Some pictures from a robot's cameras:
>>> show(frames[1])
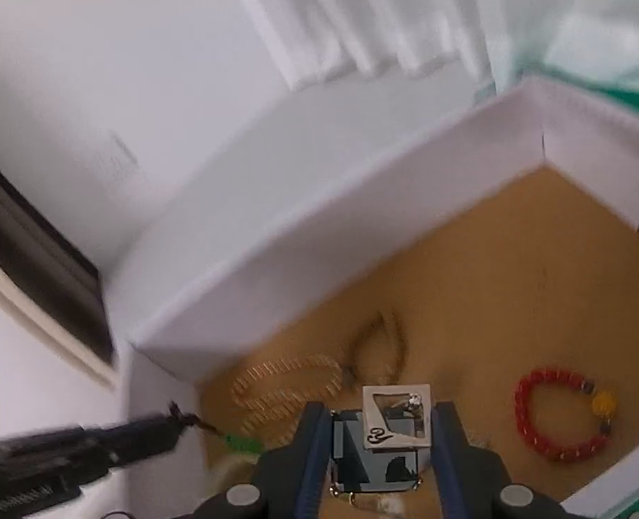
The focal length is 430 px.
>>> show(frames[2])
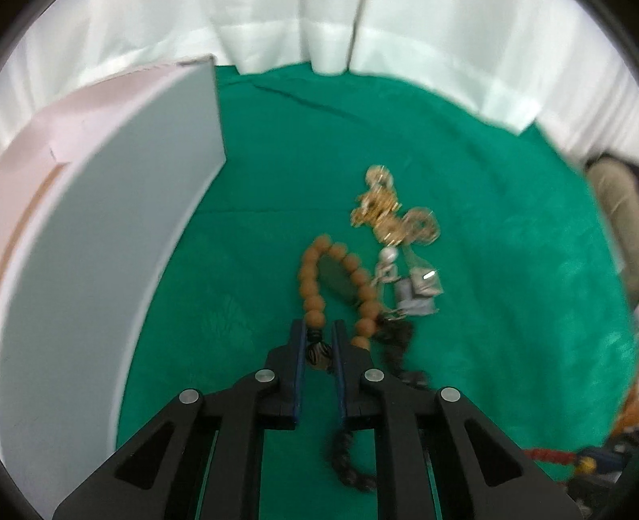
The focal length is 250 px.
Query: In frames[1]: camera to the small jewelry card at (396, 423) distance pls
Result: 10.6 cm.
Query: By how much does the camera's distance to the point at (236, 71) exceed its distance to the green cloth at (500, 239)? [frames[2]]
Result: 9.6 cm.
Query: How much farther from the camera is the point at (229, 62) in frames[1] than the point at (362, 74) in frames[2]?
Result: 54.2 cm.
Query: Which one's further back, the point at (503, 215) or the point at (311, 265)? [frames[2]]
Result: The point at (503, 215).
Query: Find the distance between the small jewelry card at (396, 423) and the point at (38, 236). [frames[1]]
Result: 89.0 cm.
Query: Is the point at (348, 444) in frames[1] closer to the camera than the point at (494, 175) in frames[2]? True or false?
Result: True.
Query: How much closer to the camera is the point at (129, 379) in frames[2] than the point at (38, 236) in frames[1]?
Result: 64.1 cm.
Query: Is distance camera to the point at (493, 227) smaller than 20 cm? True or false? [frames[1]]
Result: False.
